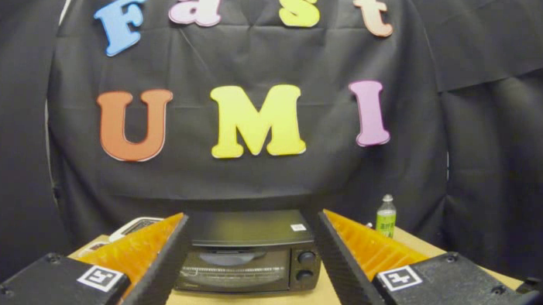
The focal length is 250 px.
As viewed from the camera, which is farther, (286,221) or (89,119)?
(89,119)

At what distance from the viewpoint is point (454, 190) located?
0.91m

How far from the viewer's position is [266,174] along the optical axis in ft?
2.91

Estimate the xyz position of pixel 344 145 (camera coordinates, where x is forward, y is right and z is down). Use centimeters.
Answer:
(92.1, 27.6, -2.3)

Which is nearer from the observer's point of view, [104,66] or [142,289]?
[142,289]

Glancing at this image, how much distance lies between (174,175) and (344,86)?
0.76 meters

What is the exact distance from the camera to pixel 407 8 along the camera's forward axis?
3.182ft

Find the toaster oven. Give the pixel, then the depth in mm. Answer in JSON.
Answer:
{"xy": [248, 258], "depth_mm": 450}

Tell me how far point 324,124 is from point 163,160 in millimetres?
612

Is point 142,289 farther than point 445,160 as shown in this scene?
No

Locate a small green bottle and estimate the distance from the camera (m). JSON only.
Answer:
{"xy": [386, 217], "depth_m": 0.649}

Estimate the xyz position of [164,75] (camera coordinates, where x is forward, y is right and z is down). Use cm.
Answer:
(84.0, -40.6, -32.6)

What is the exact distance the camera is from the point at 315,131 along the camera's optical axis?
923 mm

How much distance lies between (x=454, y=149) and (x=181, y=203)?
3.863 feet

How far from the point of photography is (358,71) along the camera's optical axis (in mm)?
947

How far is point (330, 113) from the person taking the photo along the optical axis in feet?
3.06

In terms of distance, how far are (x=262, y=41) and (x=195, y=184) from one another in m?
0.68

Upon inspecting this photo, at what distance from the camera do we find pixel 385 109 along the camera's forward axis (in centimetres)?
94.4

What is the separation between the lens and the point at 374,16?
96.4cm
